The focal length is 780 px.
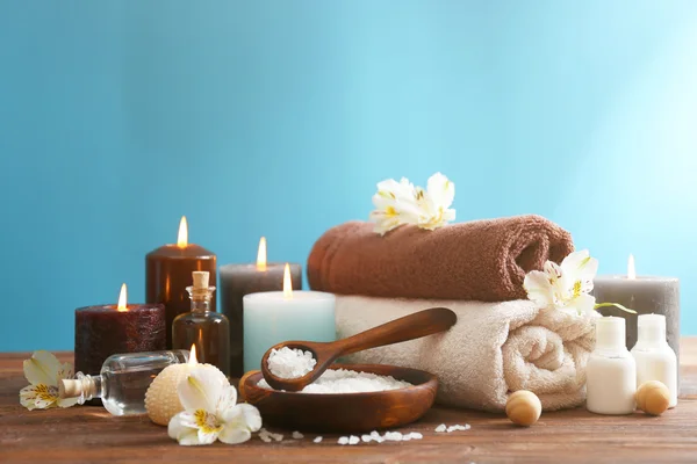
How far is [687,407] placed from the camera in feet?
2.69

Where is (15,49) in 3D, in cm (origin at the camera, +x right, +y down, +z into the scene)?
(-65, -36, 152)

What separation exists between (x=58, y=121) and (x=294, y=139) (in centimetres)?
47

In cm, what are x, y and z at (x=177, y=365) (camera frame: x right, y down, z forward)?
(-17, 13, 76)

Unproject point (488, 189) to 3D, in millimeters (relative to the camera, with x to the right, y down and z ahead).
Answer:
(297, -90, 1648)

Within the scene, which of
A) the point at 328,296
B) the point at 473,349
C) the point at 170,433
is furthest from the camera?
the point at 328,296

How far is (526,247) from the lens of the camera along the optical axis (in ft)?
2.81

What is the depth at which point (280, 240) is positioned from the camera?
162 centimetres

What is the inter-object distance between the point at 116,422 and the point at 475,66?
1146 mm

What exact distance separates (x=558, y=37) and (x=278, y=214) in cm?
70

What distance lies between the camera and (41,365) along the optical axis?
2.87 feet

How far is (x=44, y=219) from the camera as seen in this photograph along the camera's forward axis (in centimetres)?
155

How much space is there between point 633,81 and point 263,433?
1.28 meters

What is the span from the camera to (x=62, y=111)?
5.06 ft

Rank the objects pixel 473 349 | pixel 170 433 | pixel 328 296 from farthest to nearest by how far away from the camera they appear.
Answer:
1. pixel 328 296
2. pixel 473 349
3. pixel 170 433

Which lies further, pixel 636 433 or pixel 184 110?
pixel 184 110

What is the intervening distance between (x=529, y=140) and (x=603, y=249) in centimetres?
29

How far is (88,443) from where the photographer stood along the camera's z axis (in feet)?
2.22

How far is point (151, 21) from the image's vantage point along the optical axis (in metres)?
1.56

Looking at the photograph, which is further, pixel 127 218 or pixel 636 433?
pixel 127 218

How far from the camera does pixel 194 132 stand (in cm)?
158

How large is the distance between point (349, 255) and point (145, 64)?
2.44 feet

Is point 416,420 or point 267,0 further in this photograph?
point 267,0
